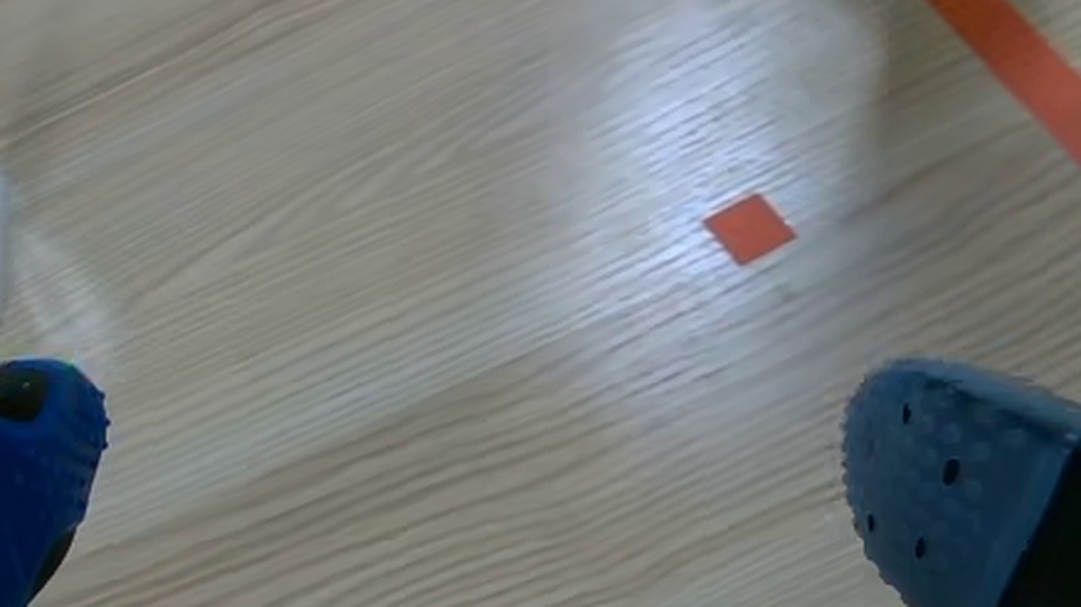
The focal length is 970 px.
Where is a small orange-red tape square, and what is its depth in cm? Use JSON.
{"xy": [749, 225], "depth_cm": 30.2}
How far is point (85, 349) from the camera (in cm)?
34.2
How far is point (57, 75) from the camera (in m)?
0.39
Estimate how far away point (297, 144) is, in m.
0.35
